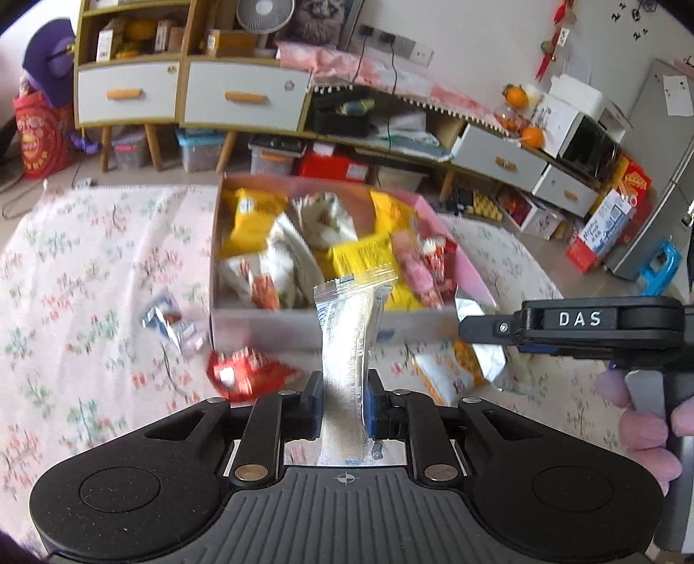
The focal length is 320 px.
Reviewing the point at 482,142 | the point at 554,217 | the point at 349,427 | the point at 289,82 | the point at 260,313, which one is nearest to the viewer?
the point at 349,427

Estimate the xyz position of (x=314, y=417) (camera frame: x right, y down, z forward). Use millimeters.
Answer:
(-11, 38, 99)

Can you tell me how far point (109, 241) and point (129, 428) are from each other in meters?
0.202

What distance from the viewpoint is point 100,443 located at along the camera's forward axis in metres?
0.152

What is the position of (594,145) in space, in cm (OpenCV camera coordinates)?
(113.9, -71.2, 103.7)

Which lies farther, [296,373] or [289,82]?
[289,82]

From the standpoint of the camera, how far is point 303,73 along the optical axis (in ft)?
2.507

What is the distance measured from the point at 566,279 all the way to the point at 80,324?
164.0cm

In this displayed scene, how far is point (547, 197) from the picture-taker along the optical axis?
1.227m

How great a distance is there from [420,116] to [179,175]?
0.859 metres

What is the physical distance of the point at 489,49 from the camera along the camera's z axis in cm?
96.0

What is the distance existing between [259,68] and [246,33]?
0.433 feet

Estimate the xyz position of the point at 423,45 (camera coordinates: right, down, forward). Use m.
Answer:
(0.297, -0.996, 0.951)

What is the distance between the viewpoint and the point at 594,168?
45.19 inches

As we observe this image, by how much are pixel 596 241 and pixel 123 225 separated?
179.2 centimetres

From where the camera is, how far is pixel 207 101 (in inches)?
29.98

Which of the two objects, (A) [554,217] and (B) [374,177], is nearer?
(B) [374,177]

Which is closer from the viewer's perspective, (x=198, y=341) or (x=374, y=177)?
(x=198, y=341)

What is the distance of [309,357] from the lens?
248 millimetres

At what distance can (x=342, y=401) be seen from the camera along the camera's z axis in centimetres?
12.8

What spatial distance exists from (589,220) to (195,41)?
6.205 ft

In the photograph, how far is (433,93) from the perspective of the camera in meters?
0.908

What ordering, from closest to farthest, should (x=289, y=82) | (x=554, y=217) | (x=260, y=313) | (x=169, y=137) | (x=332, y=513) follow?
(x=332, y=513)
(x=260, y=313)
(x=289, y=82)
(x=169, y=137)
(x=554, y=217)
